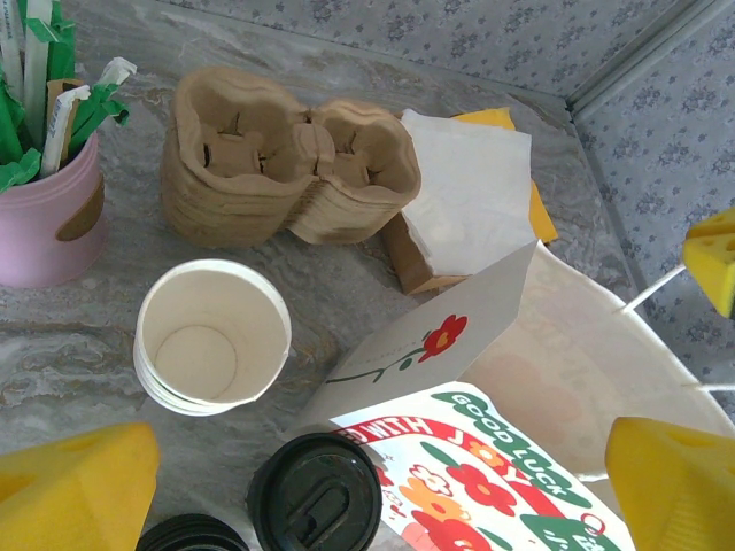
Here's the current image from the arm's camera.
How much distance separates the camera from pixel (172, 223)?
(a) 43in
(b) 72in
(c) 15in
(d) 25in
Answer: (c)
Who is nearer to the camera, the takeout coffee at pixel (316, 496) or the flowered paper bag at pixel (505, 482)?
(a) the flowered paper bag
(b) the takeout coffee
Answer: (a)
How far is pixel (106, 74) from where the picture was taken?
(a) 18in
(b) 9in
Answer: (b)
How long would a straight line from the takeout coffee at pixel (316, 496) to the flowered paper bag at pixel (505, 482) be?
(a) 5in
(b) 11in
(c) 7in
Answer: (a)
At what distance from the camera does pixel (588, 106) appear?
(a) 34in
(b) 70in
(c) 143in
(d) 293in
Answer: (a)
